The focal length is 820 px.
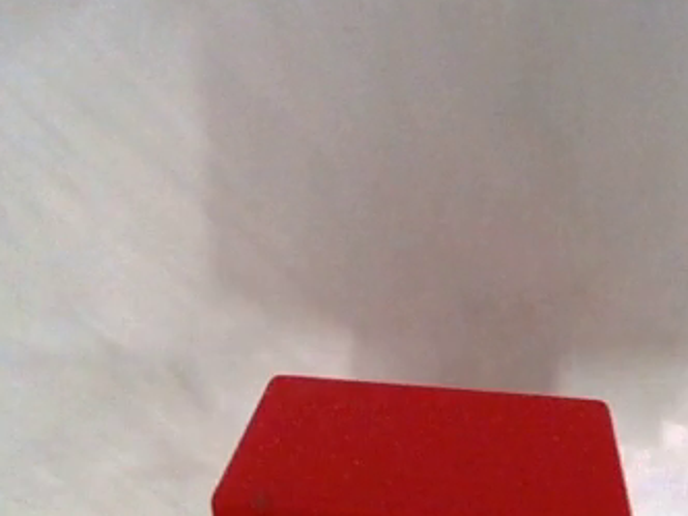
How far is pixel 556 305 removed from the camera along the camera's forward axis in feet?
0.395

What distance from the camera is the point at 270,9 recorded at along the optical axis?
4.74 inches

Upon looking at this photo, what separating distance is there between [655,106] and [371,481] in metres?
0.074

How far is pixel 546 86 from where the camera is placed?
0.114 m

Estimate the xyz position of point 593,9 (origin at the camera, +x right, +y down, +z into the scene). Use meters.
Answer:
(0.034, -0.033, 0.111)

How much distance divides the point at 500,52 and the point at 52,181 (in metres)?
0.072

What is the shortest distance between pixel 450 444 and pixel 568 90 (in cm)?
6.4

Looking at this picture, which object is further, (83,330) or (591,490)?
(83,330)

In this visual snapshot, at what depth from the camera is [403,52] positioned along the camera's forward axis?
11.8cm

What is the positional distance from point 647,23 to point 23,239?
0.101 m

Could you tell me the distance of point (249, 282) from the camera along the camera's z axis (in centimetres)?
13.0

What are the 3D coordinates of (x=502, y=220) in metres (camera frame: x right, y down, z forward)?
(0.023, -0.005, 0.119)

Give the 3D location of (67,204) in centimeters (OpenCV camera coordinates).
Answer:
(-4.4, -0.8, 13.4)

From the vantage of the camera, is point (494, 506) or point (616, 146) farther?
point (616, 146)

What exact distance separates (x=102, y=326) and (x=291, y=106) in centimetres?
4.9

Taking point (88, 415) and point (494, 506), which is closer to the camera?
point (494, 506)

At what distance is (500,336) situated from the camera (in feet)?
0.405

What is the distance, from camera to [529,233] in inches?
4.68

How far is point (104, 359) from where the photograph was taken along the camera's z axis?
0.457 feet

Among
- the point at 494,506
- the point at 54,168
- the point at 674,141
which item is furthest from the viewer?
the point at 54,168

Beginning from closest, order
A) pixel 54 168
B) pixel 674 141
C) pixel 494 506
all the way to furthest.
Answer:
pixel 494 506, pixel 674 141, pixel 54 168

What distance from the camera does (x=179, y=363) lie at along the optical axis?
0.137m

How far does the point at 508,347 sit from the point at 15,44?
88 millimetres
